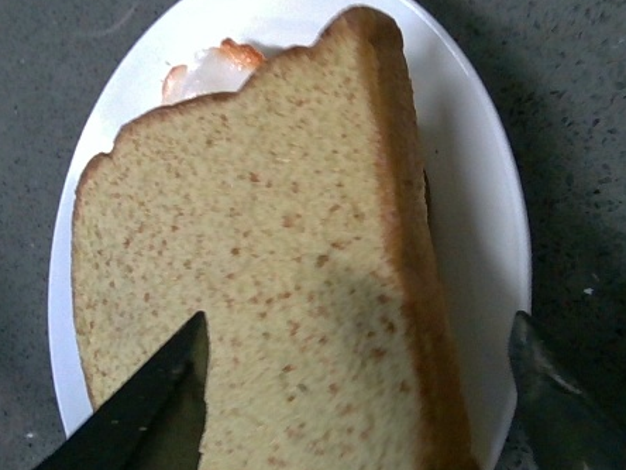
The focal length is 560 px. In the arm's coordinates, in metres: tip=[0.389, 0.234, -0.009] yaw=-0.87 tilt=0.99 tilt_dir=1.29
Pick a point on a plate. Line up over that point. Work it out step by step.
Plate: at (271, 6)
Going straight down, the gripper lands at: (405, 328)
Gap right in the image ≈ -0.061 m
Gap up in the image ≈ 0.110 m
Image right, in the arm's axes = (cos(yaw), sin(yaw)) = (cos(-0.87), sin(-0.87)) = (0.645, -0.764)
Image up, in the arm's axes = (-sin(yaw), cos(yaw)) = (0.764, 0.645)
Move = gap right × image right + gap up × image up = -0.061 × (0.645, -0.764) + 0.110 × (0.764, 0.645) = (0.045, 0.118) m
New position = tip + move = (0.389, 0.234) + (0.045, 0.118) = (0.434, 0.352) m
Length of the move = √(0.045² + 0.118²) = 0.126 m
Lined up already (within 0.02 m)? 0.126 ≥ 0.02, so no
